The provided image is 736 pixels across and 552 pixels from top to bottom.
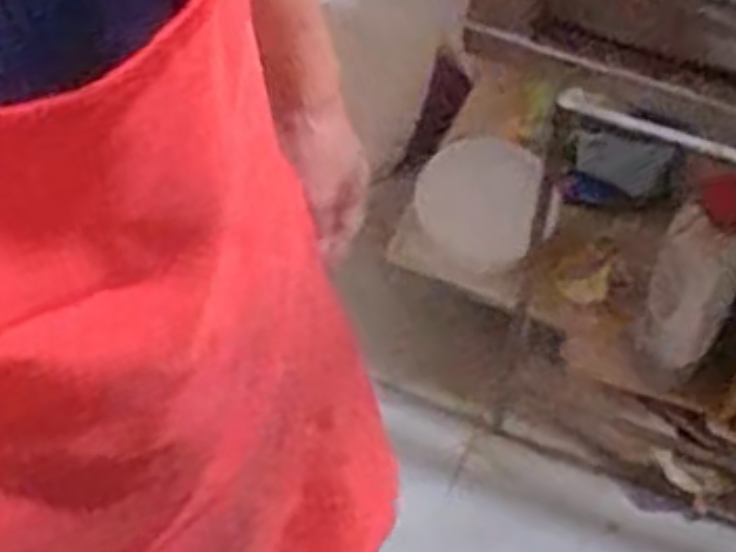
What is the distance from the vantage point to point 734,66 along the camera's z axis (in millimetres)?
882

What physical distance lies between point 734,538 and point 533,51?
79.6 cm

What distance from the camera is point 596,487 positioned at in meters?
1.504

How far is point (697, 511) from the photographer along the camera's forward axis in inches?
57.08

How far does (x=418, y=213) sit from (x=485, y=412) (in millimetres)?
283

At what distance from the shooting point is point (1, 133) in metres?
0.266

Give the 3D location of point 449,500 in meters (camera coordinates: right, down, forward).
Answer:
(0.103, 0.281, 1.488)

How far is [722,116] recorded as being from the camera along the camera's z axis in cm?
90.5

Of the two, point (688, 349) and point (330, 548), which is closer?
point (330, 548)

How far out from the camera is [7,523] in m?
0.375

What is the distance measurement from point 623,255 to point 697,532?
0.375 metres

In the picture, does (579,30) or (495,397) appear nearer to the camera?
(579,30)

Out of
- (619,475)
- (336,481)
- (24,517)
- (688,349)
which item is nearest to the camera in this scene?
(24,517)

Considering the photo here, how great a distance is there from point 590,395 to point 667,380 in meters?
0.108

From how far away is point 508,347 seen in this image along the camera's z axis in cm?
150.9

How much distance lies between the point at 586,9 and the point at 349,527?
421 millimetres

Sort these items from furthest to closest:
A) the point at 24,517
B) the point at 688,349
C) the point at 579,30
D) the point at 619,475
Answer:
the point at 619,475
the point at 688,349
the point at 579,30
the point at 24,517

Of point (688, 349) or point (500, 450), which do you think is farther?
point (500, 450)

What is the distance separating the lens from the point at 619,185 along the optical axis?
1.378 meters

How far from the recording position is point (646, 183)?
1.361 m

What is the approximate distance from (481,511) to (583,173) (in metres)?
0.435

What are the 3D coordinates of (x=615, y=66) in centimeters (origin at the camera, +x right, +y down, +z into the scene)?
(18.8, -15.9, 90.8)

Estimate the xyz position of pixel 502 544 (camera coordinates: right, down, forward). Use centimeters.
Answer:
(16.6, 33.2, 146.5)
